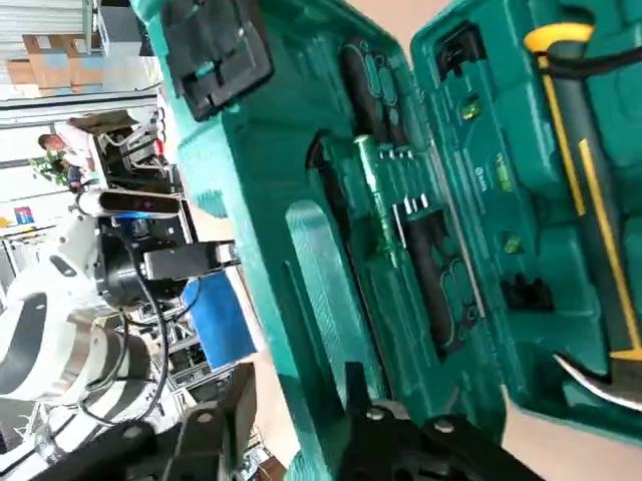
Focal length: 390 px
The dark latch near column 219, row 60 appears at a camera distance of 12.0 cm.
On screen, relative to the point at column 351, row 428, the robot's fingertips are higher.
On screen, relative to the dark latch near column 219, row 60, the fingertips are lower.
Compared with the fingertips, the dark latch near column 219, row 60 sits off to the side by 2.3 cm to the left.
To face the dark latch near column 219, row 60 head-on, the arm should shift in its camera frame up.
